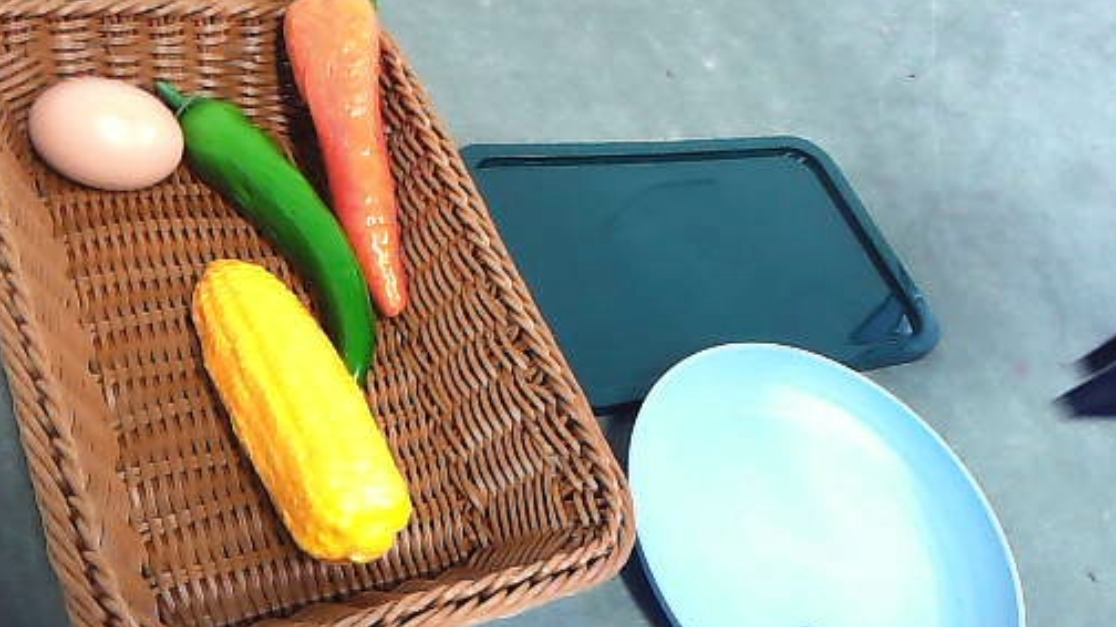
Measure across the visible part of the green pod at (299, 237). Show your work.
True size ~ 13.5 cm
Edges: (192, 96), (376, 337)
Apparent size = sqrt((376 - 192)**2 + (337 - 96)**2) = 303 px
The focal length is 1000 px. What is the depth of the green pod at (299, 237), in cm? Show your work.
Depth = focal length * true size / apparent size = 1000 * 13.5 / 303 = 44.6 cm
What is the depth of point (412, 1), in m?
0.59
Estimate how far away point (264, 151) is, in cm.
42.6
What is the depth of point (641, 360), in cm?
49.4
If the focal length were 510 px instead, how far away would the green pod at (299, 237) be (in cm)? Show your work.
Depth = focal length * true size / apparent size = 510 * 13.5 / 303 = 22.7 cm
